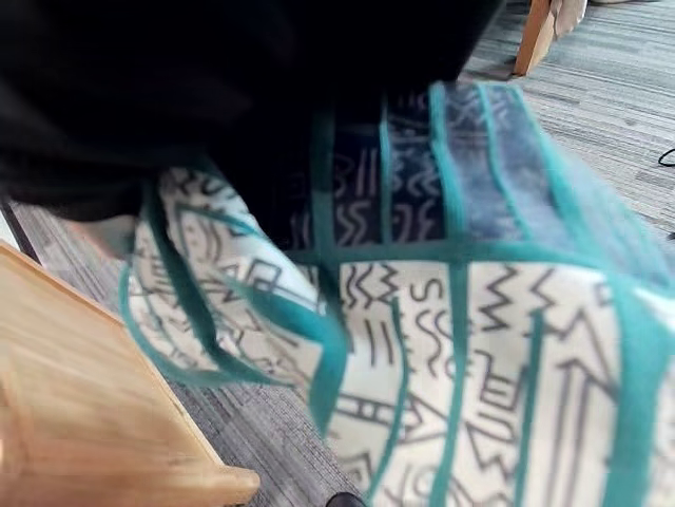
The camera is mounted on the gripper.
[request] which of pixel [19, 52] and pixel [533, 152] does the camera see from farther away
[reply] pixel [533, 152]
[request] For this image, determine the depth of pixel [513, 232]. Report lengths in mm.
[reply] 60 mm
[request] Is it pixel [629, 87] or pixel [169, 217] that's farther from the camera?
[reply] pixel [629, 87]
[request] How far does pixel [335, 372] lie from the point of view of this shot, in mm?
[reply] 64 mm
[request] does pixel [452, 297] sit further than 89 mm away from the lens
Yes or no?
[reply] no
